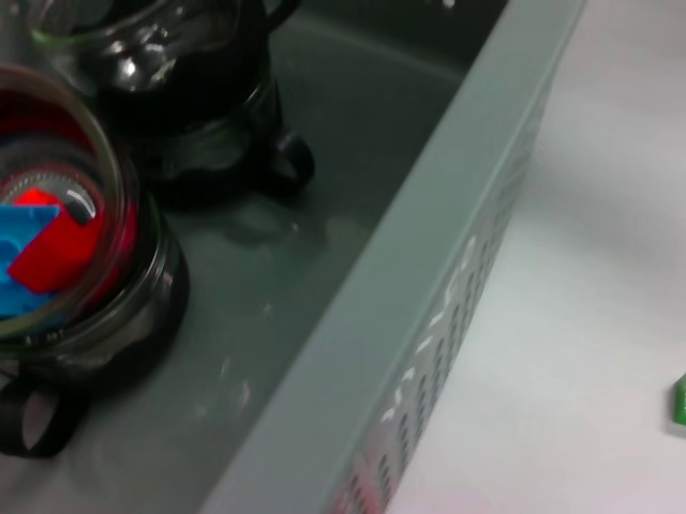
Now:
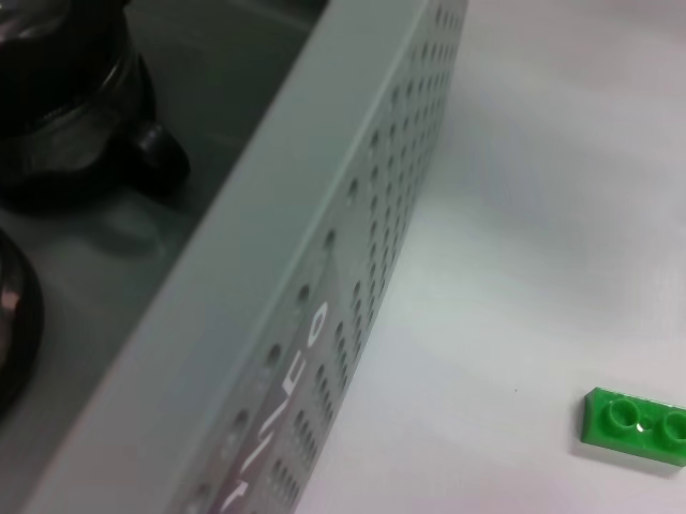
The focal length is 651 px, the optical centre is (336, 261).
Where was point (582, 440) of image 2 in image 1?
[674, 421]
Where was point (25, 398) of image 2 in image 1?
[168, 363]
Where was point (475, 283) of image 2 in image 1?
[569, 279]
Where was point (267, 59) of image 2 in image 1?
[376, 84]
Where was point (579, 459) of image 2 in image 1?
[672, 437]
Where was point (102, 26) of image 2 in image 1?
[256, 46]
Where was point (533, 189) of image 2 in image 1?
[623, 198]
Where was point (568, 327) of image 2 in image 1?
[659, 321]
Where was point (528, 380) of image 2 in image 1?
[622, 367]
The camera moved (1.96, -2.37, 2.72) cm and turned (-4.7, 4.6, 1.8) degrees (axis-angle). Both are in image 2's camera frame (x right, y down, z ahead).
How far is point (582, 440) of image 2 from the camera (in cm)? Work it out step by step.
Same point in image 1: (674, 421)
Lens distortion: small
With the camera's turn undone = (674, 421) rotated by (4.7, -4.6, -1.8) degrees = (609, 351)
Parallax in y = 351 − 440 = -89 px
Pixels from centre = 351 − 261 = 90 px
Depth = (focal length × move down − pixels from centre × move ahead) / parallax = (651 × (-2.37) − 90 × 2.72) / (-89) = (-1542.87 − 244.8) / (-89) = -1787.67 / (-89) = 20.1 cm
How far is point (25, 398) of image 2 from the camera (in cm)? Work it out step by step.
Same point in image 1: (168, 363)
Lens distortion: small
With the camera's turn undone = (168, 363) rotated by (4.7, -4.6, -1.8) degrees = (115, 317)
Parallax in x = 115 − 25 = 90 px
Pixels from centre = 115 − 336 = -221 px
Depth = (focal length × move right − pixels from centre × move ahead) / parallax = (651 × 1.96 − (-221) × 2.72) / 90 = (1275.96 − (-601.12)) / 90 = 1877.08 / 90 = 20.9 cm
